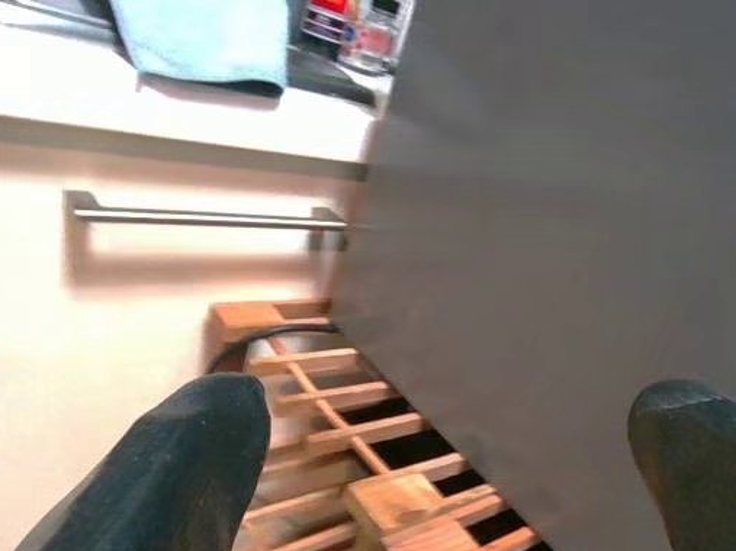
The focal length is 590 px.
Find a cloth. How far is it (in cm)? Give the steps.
Location: (205, 38)
Endpoints: (124, 47), (286, 47)
Apparent size = 286 - 124 = 162 px
True size ≈ 10.5 cm
Distance from the camera = focal length * true size / apparent size = 590 * 10.5 / 162 = 38.2 cm
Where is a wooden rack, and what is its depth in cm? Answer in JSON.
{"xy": [375, 531], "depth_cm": 34.9}
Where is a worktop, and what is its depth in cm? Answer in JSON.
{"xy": [111, 94], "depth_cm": 34.2}
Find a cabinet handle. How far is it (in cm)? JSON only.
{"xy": [199, 219], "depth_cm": 39.9}
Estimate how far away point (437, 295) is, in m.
0.412
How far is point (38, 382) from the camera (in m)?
0.427
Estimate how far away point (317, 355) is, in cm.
47.0
